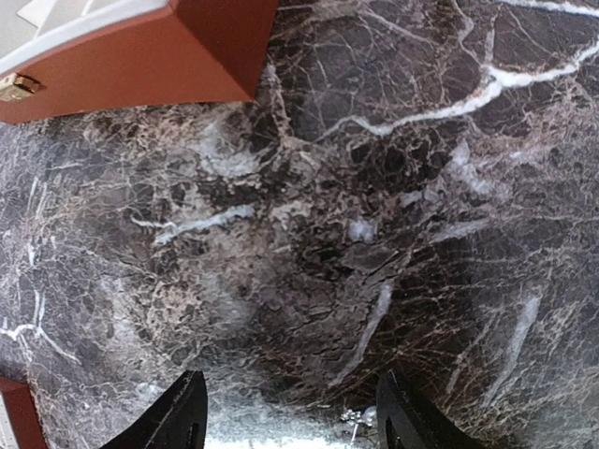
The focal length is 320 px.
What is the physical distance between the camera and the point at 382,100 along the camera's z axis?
4.20 inches

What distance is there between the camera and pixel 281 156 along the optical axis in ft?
0.378

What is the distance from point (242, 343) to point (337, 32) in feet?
0.421

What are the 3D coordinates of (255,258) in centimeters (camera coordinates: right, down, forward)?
(-1.3, 1.2, 11.4)

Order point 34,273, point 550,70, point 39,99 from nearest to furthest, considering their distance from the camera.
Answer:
point 550,70
point 39,99
point 34,273

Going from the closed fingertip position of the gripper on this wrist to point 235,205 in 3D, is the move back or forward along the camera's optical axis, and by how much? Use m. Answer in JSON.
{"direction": "forward", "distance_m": 0.025}

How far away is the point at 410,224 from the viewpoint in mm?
100

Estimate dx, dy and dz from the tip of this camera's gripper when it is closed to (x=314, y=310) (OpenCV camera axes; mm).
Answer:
(8, -23, 13)

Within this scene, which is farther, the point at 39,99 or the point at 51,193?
the point at 51,193

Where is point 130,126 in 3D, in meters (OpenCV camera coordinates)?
(-0.079, -0.048, 0.140)

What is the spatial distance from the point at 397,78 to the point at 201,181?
8.5 centimetres

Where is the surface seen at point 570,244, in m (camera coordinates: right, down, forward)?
(0.098, 0.007, 0.082)

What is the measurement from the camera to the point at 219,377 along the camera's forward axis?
11.4 cm

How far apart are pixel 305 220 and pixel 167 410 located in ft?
0.243

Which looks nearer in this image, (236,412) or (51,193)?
(236,412)

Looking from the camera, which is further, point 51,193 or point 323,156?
point 51,193

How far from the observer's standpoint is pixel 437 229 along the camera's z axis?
0.320ft

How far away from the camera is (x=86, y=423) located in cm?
13.5

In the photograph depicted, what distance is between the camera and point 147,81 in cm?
10.8

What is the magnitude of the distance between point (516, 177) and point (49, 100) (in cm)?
22.0

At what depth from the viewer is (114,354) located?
5.13 inches

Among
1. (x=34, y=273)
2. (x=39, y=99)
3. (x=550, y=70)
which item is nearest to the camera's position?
(x=550, y=70)

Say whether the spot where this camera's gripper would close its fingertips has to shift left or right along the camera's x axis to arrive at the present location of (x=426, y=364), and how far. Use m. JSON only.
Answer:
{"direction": "right", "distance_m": 0.045}

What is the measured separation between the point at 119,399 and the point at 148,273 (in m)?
0.071

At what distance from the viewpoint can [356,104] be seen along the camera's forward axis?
0.109 meters

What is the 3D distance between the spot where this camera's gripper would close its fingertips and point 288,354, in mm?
15

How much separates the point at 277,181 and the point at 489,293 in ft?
0.274
